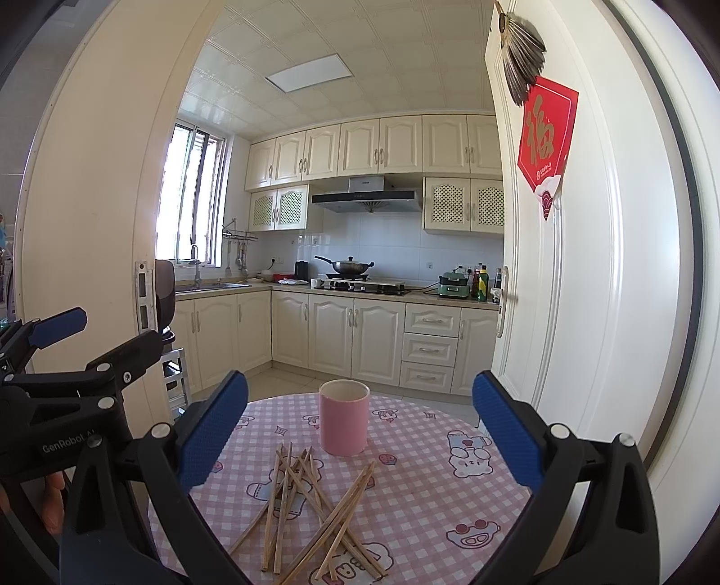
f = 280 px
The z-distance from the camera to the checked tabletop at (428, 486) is 31.7 centimeters.
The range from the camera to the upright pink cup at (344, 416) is 38.5 centimeters.
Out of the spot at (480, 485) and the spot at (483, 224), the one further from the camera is the spot at (483, 224).
